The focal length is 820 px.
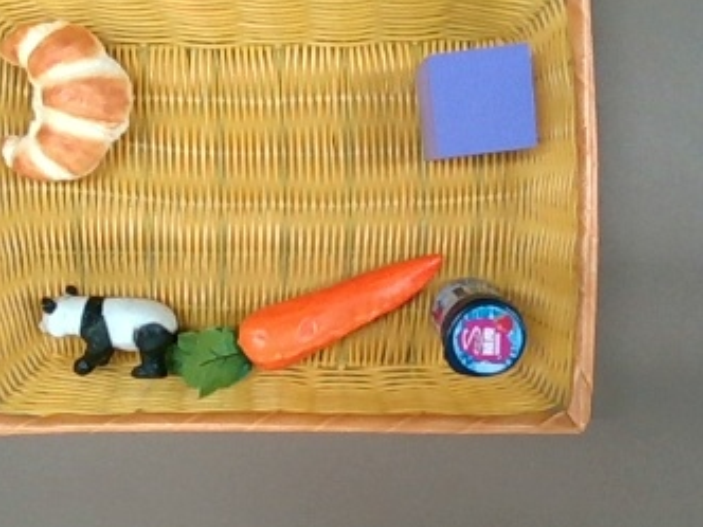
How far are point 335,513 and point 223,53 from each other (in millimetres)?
325

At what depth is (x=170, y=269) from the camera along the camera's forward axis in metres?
0.553

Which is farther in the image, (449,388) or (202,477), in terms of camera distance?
(202,477)

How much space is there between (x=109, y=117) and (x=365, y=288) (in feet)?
0.630

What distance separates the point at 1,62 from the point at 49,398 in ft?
0.713

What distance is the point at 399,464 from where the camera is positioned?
1.882ft

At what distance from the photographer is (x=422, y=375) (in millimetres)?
549

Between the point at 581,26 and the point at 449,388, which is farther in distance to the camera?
the point at 449,388

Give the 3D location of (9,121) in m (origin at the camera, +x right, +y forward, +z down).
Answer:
(-0.222, 0.531, -0.092)

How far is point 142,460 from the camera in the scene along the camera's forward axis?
0.569 metres

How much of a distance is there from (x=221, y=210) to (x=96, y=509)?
0.756 ft

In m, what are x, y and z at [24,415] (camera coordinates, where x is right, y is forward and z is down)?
(-0.206, 0.509, 0.096)

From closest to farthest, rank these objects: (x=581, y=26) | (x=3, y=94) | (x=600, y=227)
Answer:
(x=581, y=26) → (x=3, y=94) → (x=600, y=227)

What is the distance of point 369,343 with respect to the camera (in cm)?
55.6

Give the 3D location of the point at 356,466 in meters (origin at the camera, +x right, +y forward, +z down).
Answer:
(0.004, 0.573, 0.143)

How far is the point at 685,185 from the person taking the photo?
0.560 meters

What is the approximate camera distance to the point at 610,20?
0.549 metres

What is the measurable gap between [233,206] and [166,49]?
11.1cm

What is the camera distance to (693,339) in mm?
570

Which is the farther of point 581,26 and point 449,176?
point 449,176

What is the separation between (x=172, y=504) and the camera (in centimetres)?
57.2

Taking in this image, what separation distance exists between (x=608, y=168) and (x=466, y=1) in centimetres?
15.0

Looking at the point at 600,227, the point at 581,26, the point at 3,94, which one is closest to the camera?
the point at 581,26
